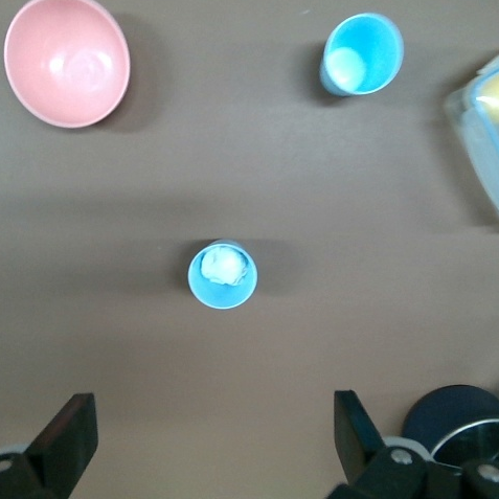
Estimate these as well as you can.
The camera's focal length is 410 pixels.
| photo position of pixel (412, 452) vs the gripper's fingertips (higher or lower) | Lower. |
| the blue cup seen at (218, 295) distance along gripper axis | 34 centimeters. |
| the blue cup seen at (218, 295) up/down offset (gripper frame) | 4 centimeters down. |
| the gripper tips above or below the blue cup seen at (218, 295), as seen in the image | Below. |
